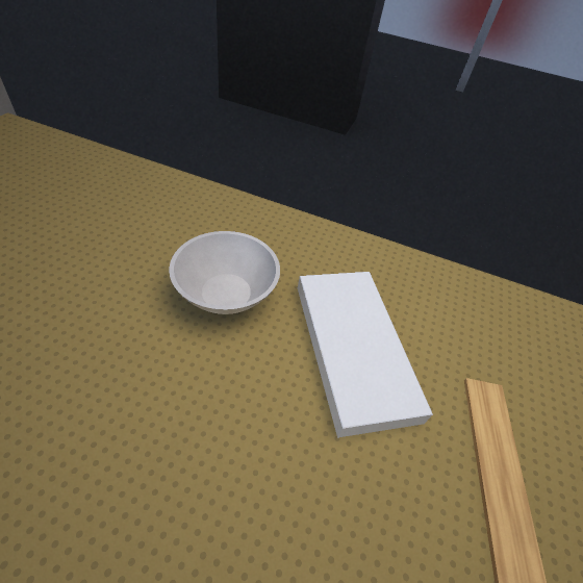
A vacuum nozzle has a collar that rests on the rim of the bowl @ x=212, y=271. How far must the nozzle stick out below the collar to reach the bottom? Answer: 4 centimetres.
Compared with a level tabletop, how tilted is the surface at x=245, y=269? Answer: 52°.
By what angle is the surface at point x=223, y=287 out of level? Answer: 0°.
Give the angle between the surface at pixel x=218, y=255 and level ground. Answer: 55°.
